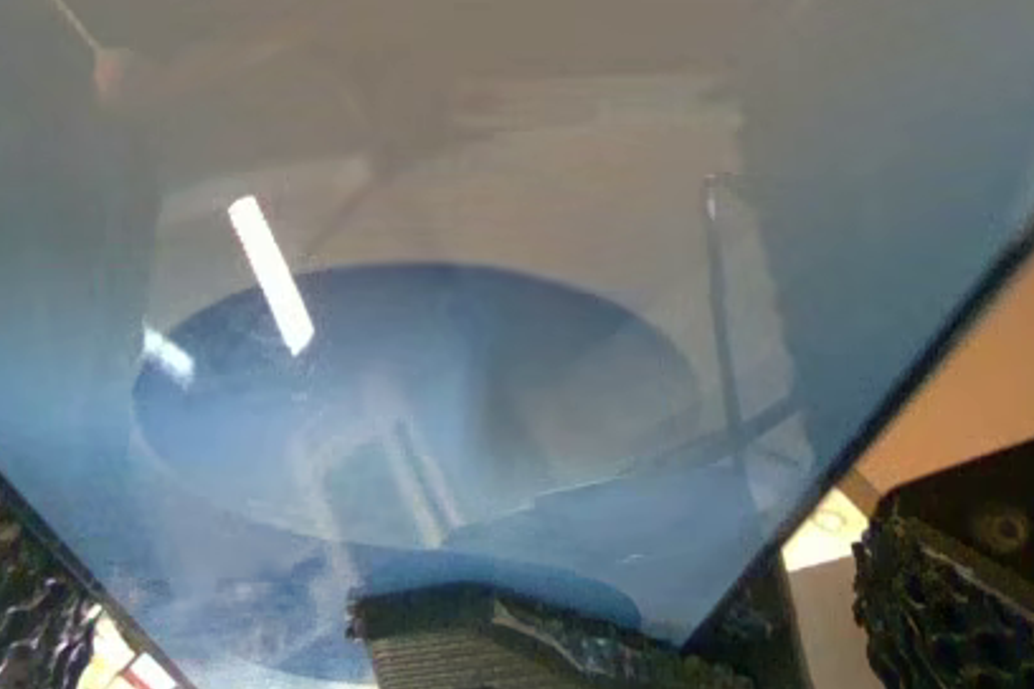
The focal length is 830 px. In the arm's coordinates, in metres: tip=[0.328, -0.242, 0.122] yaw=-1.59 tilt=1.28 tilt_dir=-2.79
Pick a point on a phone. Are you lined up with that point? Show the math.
Phone: at (318, 64)
Going straight down, the gripper lands at: (487, 556)
Gap right in the picture ~ 0.028 m (measured in the arm's xy plane; from this camera angle, the point appears left of the landing spot)
Gap up in the picture ~ 0.045 m
Picture right, in the arm's axes = (cos(yaw), sin(yaw)) = (cos(-1.59), sin(-1.59)) = (-0.019, -1.000)
Picture up, in the arm's axes = (-sin(yaw), cos(yaw)) = (1.000, -0.019)
Move = gap right * picture right + gap up * picture up = 0.028 * (-0.019, -1.000) + 0.045 * (1.000, -0.019) = (0.044, -0.029) m
Target = tip + move = (0.328, -0.242) + (0.044, -0.029) = (0.372, -0.271) m
Distance to move = sqrt(0.044**2 + (-0.029)**2) = 0.053 m
Lined up (within 0.02 m)? 0.053 >= 0.02, so no
